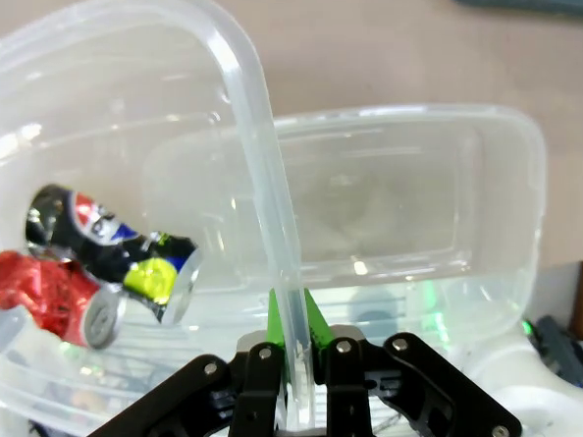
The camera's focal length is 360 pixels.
Prompt: Hey, which is nearer the camera, point (x=391, y=90) or point (x=132, y=223)?
Response: Point (x=391, y=90).

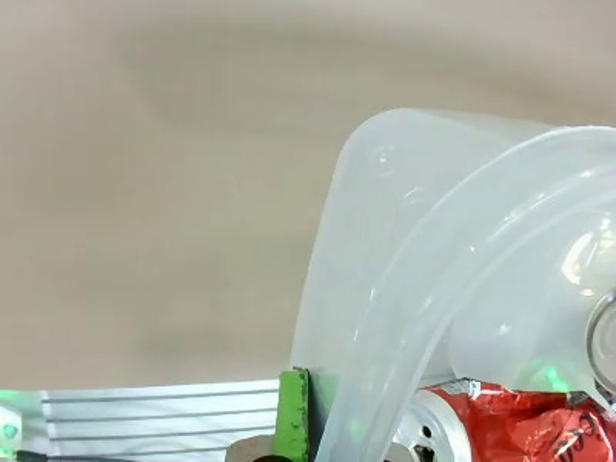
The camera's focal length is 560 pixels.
Prompt: Hey, which is nearer the camera, point (x=42, y=145) or point (x=133, y=384)?
Response: Point (x=42, y=145).

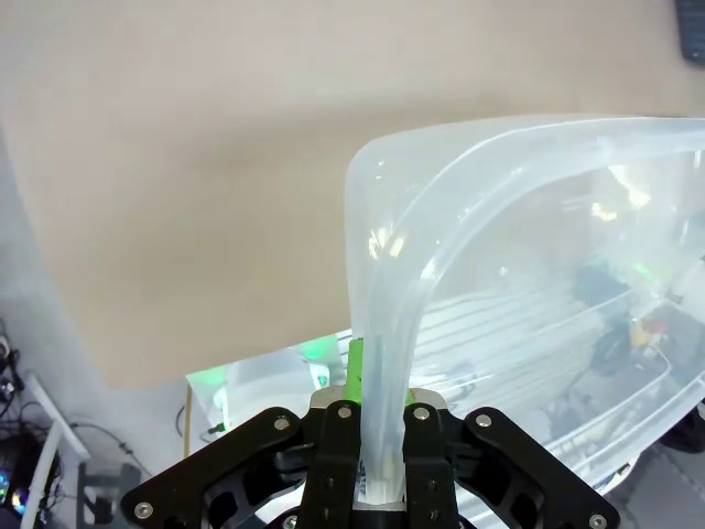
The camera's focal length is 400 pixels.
Prompt: Hey, which is nearer the camera, point (x=644, y=486) or point (x=225, y=184)?
Response: Point (x=225, y=184).

